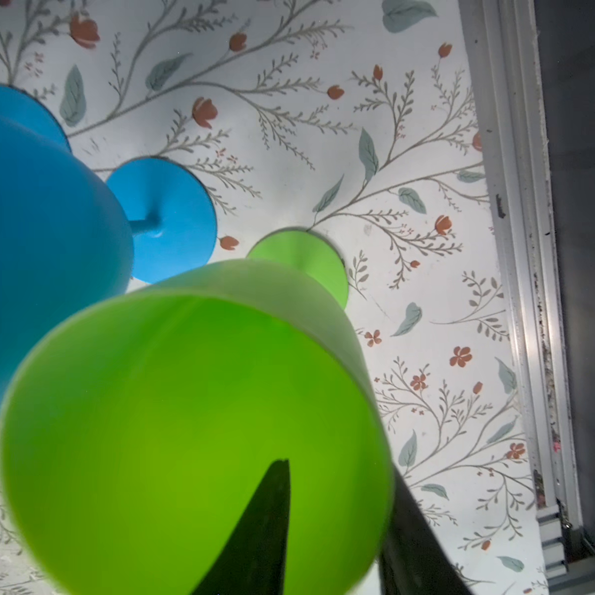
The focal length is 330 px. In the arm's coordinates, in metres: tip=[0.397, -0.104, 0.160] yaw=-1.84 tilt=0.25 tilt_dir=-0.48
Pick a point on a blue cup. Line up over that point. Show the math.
Blue cup: at (5, 236)
Spot straight below the gripper: (318, 317)
Error right in the picture ≈ -0.066 m
Error up in the picture ≈ 0.065 m
Picture right, in the arm's axes = (cos(yaw), sin(yaw)) = (cos(-1.84), sin(-1.84)) = (-0.266, -0.964)
Picture up, in the arm's axes = (-sin(yaw), cos(yaw)) = (0.964, -0.266)
Move = error right × picture right + error up × picture up = -0.066 × (-0.266, -0.964) + 0.065 × (0.964, -0.266) = (0.080, 0.046) m
Target = tip + move = (0.397, -0.104) + (0.080, 0.046) = (0.477, -0.058) m
Length of the move = √(0.080² + 0.046²) = 0.092 m
Lined up to begin with (within 0.02 m)? 0.092 ≥ 0.02, so no
